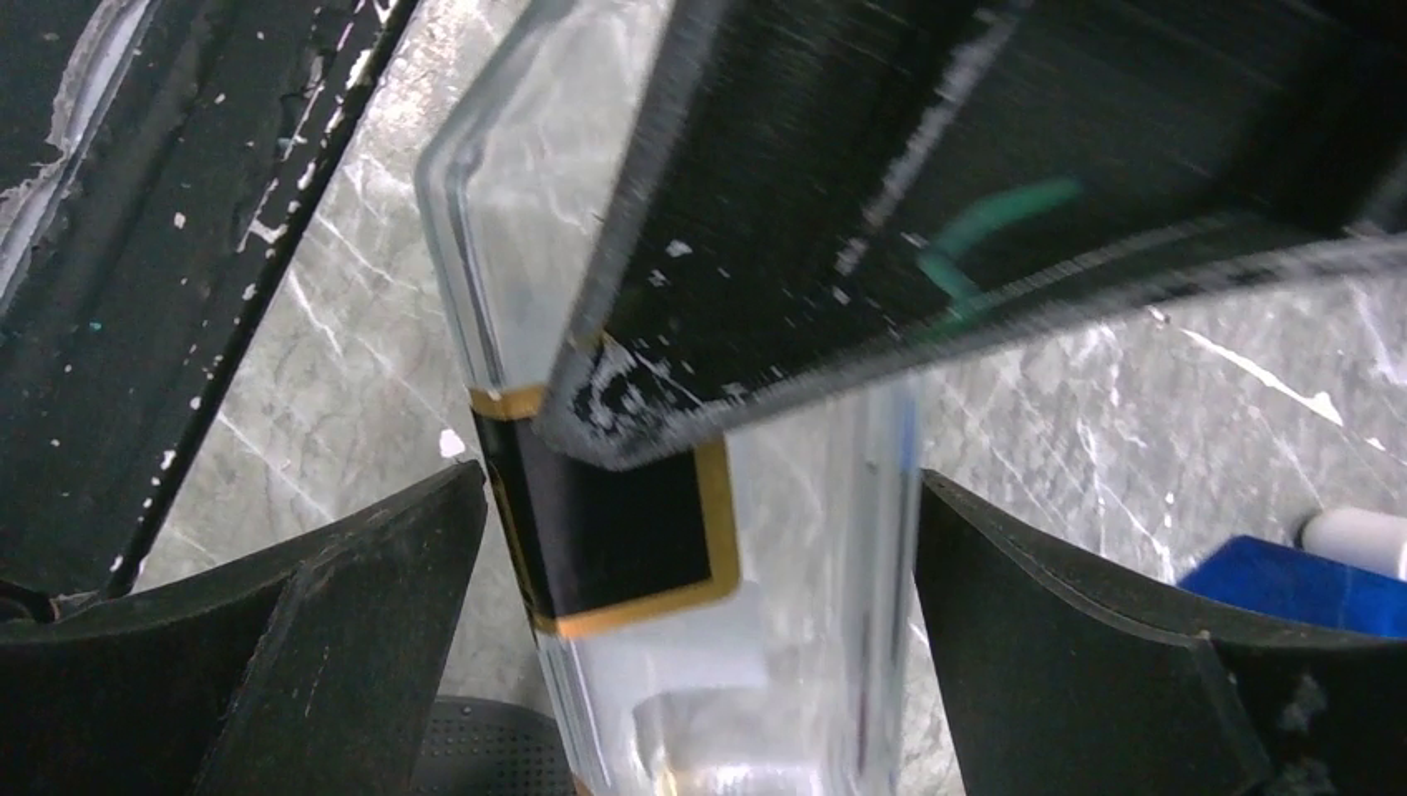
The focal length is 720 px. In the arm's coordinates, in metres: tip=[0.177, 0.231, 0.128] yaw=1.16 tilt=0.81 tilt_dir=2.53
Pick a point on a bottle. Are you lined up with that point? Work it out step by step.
Bottle: pixel (715, 563)
Where the gripper would land if it went straight down: (688, 485)
Error right in the image ≈ -0.003 m
Error up in the image ≈ -0.003 m
Image right, in the arm's axes = (cos(yaw), sin(yaw)) = (cos(1.16), sin(1.16)) = (0.399, 0.917)
Image up, in the arm's axes = (-sin(yaw), cos(yaw)) = (-0.917, 0.399)
Move = error right * image right + error up * image up = -0.003 * (0.399, 0.917) + (-0.003) * (-0.917, 0.399) = (0.002, -0.004) m
Target = tip + move = (0.177, 0.231) + (0.002, -0.004) = (0.179, 0.227) m
Length of the move = sqrt(0.002^2 + (-0.004)^2) = 0.004 m
Lined up (within 0.02 m)? 0.004 < 0.02, so yes
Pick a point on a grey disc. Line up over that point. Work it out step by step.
Grey disc: pixel (490, 750)
Where the gripper would land if it went straight down: (688, 485)
Error right in the image ≈ -0.054 m
Error up in the image ≈ -0.119 m
Image right, in the arm's axes = (cos(yaw), sin(yaw)) = (cos(1.16), sin(1.16)) = (0.399, 0.917)
Image up, in the arm's axes = (-sin(yaw), cos(yaw)) = (-0.917, 0.399)
Move = error right * image right + error up * image up = -0.054 * (0.399, 0.917) + (-0.119) * (-0.917, 0.399) = (0.088, -0.097) m
Target = tip + move = (0.177, 0.231) + (0.088, -0.097) = (0.265, 0.134) m
Length of the move = sqrt(0.088^2 + (-0.097)^2) = 0.131 m
Already lined up (within 0.02 m)? 0.131 >= 0.02, so no
